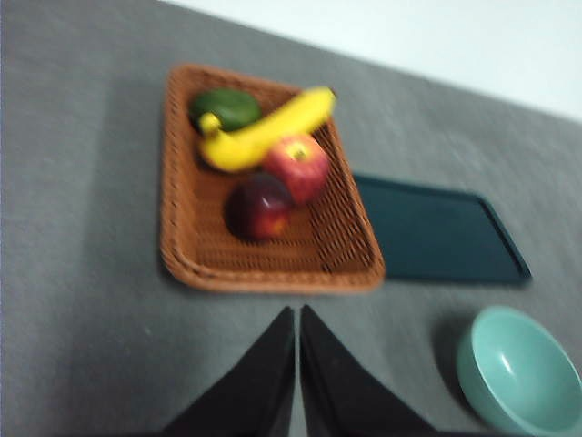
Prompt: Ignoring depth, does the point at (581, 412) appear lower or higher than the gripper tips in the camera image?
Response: The point at (581, 412) is lower in the camera image.

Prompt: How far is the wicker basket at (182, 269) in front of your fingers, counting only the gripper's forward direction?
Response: The wicker basket at (182, 269) lies ahead of the gripper tips, along the gripper axis, by 16.4 cm.

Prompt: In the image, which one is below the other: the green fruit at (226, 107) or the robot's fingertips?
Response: In the image, the robot's fingertips are below the green fruit at (226, 107).

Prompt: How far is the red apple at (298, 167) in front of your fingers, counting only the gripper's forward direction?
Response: The red apple at (298, 167) lies ahead of the gripper tips, along the gripper axis, by 29.2 cm.

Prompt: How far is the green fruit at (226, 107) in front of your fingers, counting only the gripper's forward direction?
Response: The green fruit at (226, 107) lies ahead of the gripper tips, along the gripper axis, by 35.5 cm.

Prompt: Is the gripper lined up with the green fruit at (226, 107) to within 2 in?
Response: no

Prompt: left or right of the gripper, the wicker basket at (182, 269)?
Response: The wicker basket at (182, 269) lies to the gripper's left.

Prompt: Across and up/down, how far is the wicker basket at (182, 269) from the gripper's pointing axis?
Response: The sideways and vertical offset from the gripper's axis to the wicker basket at (182, 269) is 8.5 cm to the left and 6.8 cm down.

